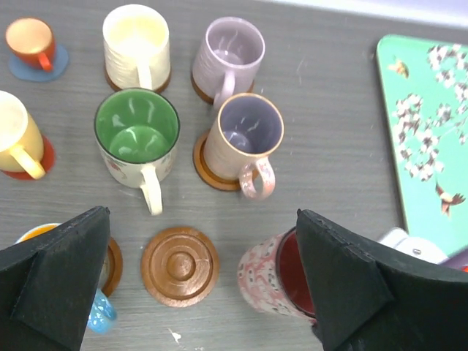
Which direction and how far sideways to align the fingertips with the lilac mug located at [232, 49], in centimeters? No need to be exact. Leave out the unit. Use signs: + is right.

4

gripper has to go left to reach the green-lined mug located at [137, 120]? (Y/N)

Y

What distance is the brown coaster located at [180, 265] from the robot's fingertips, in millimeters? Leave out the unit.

313

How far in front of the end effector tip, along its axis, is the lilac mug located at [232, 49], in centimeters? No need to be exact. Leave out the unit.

40

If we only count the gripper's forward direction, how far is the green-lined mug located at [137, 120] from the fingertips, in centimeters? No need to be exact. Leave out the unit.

28

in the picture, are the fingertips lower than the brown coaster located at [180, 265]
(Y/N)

N

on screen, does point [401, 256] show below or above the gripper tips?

below

